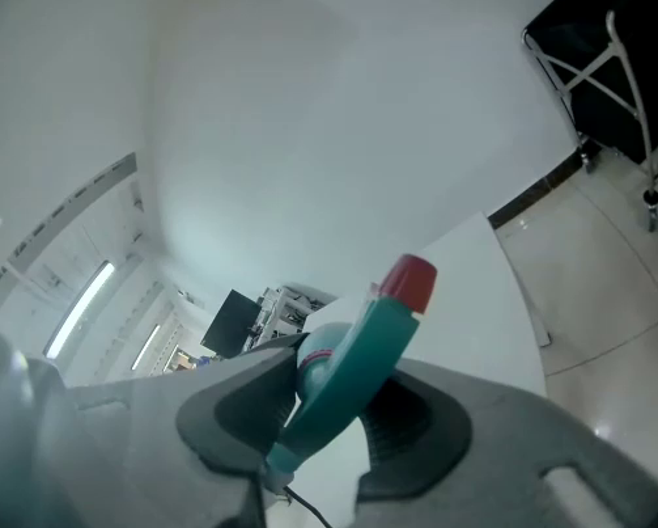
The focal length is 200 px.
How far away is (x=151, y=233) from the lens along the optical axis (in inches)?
81.04

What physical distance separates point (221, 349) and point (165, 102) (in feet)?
6.419

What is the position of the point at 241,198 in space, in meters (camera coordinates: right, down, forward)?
(-0.648, -0.479, 1.342)

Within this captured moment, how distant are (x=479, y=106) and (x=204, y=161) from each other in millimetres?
1663

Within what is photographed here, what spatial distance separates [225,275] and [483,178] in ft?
8.333

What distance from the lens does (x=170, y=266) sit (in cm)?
237.0

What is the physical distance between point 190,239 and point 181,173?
808 millimetres

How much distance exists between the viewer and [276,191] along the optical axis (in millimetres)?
1235

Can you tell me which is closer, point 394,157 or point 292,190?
point 394,157

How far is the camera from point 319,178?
110.1 centimetres

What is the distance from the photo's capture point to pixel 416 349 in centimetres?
32.4

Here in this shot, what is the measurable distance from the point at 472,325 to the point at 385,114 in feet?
3.084

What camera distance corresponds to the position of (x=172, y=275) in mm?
2435

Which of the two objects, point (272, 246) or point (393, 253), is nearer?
point (393, 253)

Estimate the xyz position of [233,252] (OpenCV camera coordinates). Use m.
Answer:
(-0.937, -0.109, 1.828)

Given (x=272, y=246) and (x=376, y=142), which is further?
(x=272, y=246)

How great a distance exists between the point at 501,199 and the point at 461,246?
0.971 m

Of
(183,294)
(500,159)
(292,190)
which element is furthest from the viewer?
(183,294)

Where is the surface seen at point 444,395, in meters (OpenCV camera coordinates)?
(0.047, 0.054, 0.067)

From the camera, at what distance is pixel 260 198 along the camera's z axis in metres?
1.303

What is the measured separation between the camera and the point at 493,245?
0.922 feet

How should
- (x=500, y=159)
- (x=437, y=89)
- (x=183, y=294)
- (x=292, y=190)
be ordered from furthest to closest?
1. (x=183, y=294)
2. (x=292, y=190)
3. (x=500, y=159)
4. (x=437, y=89)

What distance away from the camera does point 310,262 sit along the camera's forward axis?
1.680 meters
